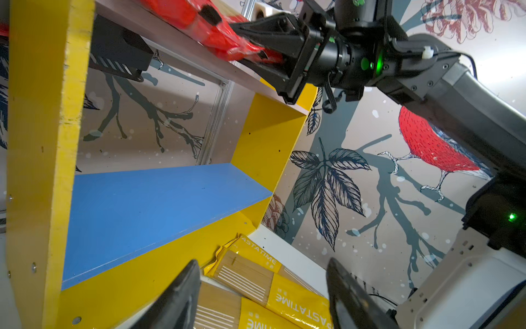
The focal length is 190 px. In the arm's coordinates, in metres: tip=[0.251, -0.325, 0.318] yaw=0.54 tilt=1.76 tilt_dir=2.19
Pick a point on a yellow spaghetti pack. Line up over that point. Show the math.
Yellow spaghetti pack: pixel (251, 277)
Going straight down, the gripper lands: below the image
Gap right in the image ~ 0.082 m
Gap up in the image ~ 0.279 m
Image right, in the arm's axes = (cos(yaw), sin(yaw)) = (cos(0.54), sin(0.54)) = (0.858, 0.514)
Image up, in the arm's axes = (-sin(yaw), cos(yaw)) = (-0.514, 0.858)
Move = gap right * image right + gap up * image up = 0.082 * (0.858, 0.514) + 0.279 * (-0.514, 0.858) = (-0.073, 0.282) m
Target = tip + move = (0.251, -0.325) + (-0.073, 0.282) = (0.178, -0.043) m
Distance to move = sqrt((-0.073)**2 + 0.282**2) = 0.291 m
Lined up to begin with (within 0.02 m)? 0.291 >= 0.02, so no
